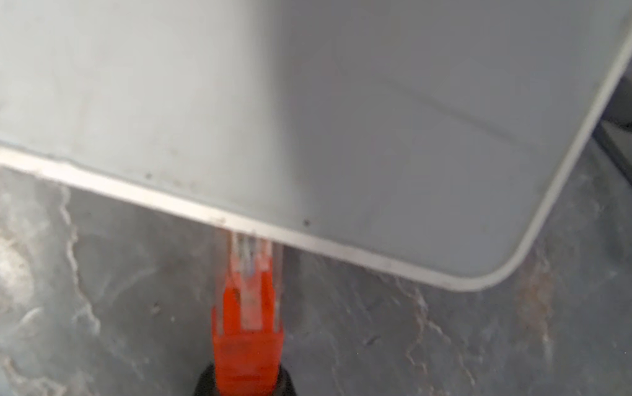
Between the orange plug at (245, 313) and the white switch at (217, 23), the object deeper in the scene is the orange plug.
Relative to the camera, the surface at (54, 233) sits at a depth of 2.8 in.
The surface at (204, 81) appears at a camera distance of 2.4 in.
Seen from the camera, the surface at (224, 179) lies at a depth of 2.6 in.
